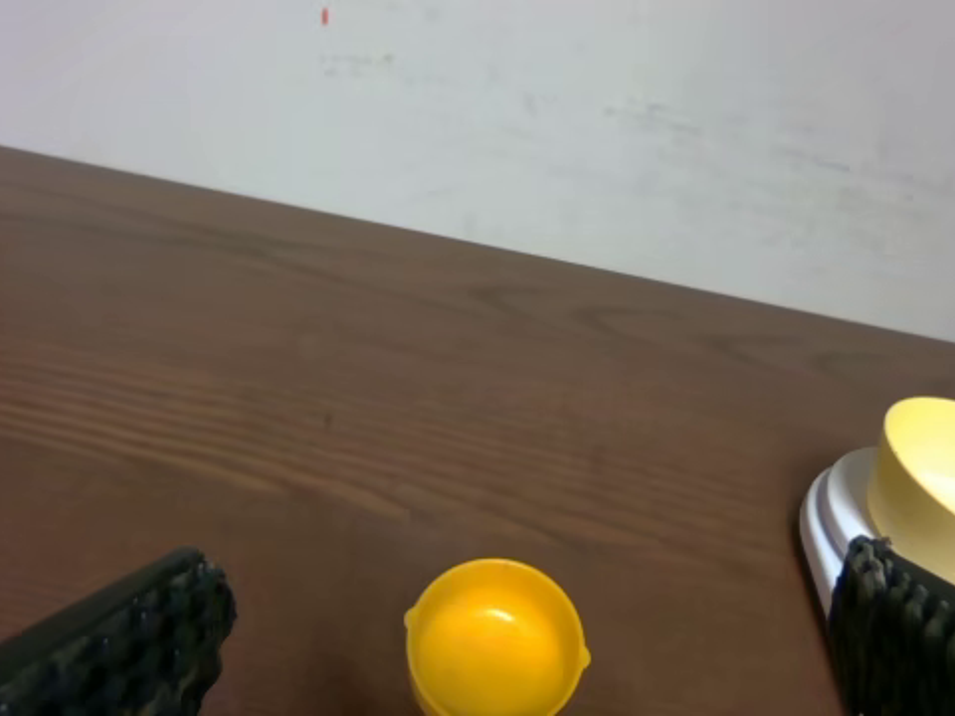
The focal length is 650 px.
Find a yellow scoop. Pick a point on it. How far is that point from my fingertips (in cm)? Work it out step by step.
Where the fingertips would meet: pixel (530, 587), depth ~ 9.5 cm
Yellow scoop: pixel (498, 655), depth ~ 25.2 cm
Forward = object depth - fingertip depth = 25.2 - 9.5 = 15.7 cm
Right of the fingertips ~ -1.4 cm
Down from the fingertips ~ 8.2 cm
Straight-line distance = sqrt(forward**2 + right**2 + down**2) = sqrt(15.7**2 + (-1.4)**2 + 8.2**2) = 17.8 cm
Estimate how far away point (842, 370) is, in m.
0.534
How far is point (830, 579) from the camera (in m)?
0.304
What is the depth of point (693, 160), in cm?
56.2
